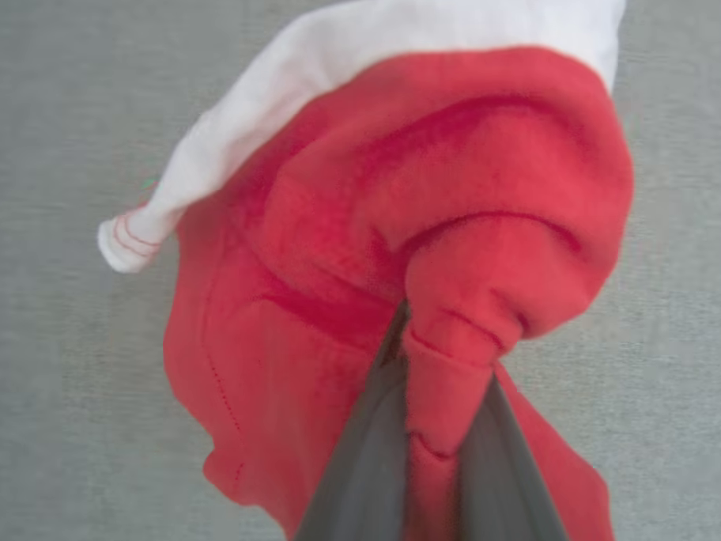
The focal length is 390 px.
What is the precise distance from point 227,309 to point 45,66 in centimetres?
14.7

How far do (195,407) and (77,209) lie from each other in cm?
10.1

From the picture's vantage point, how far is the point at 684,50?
0.180 m

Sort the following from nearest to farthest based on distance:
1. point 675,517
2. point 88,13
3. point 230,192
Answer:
point 230,192 → point 675,517 → point 88,13

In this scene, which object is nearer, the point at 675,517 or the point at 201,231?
the point at 201,231

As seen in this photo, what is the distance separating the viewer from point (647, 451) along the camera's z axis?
0.165 m

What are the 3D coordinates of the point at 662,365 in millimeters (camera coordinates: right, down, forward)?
(143, 46, 168)

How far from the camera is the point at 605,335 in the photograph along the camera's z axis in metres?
0.170

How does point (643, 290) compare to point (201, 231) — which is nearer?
point (201, 231)

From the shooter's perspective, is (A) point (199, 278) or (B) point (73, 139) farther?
(B) point (73, 139)

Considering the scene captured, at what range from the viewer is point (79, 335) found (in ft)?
0.591

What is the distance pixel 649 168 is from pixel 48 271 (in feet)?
0.912

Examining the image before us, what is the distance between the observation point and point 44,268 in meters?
0.181

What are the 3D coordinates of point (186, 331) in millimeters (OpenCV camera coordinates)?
(-61, 22, 150)

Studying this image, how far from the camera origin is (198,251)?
0.145 meters

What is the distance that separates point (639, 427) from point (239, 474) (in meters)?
0.174

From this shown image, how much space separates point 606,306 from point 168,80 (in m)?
0.223

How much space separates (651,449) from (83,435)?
255mm

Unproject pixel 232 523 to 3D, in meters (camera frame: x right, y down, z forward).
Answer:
(-0.055, 0.110, 0.177)

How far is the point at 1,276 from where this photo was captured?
18.2 centimetres

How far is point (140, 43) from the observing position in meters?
0.185

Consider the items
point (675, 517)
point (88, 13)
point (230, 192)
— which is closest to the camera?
point (230, 192)

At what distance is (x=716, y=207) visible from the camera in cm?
17.3
